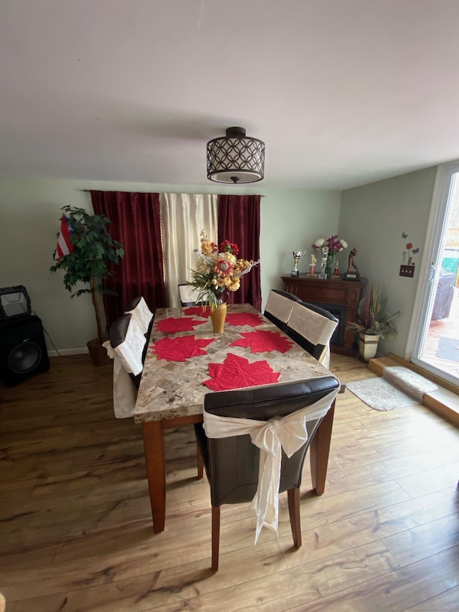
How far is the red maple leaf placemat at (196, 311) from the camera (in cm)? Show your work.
Edges: (183, 312), (210, 310)
True span ≈ 27.9 cm
Apparent span = √((210 − 183)² + (312 − 310)²) = 27 px
Focal length ≈ 250 px
Distance from the camera = focal length × true span / apparent span = 250 × 27.9 / 27 = 258.3 cm
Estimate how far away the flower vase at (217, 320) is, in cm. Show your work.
Edges: (218, 303), (218, 334)
True span ≈ 23.5 cm
Apparent span = 334 − 303 = 31 px
Distance from the camera = focal length × true span / apparent span = 250 × 23.5 / 31 = 189.5 cm
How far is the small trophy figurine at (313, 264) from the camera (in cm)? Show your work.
Edges: (314, 253), (311, 275)
True span ≈ 31.6 cm
Apparent span = √((314 − 311)² + (275 − 253)²) = 22 px
Distance from the camera = focal length × true span / apparent span = 250 × 31.6 / 22 = 359.1 cm
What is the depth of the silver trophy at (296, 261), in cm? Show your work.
Edges: (297, 251), (296, 276)
True span ≈ 36.0 cm
Apparent span = √((297 − 296)² + (276 − 251)²) = 25 px
Distance from the camera = focal length × true span / apparent span = 250 × 36.0 / 25 = 360.0 cm
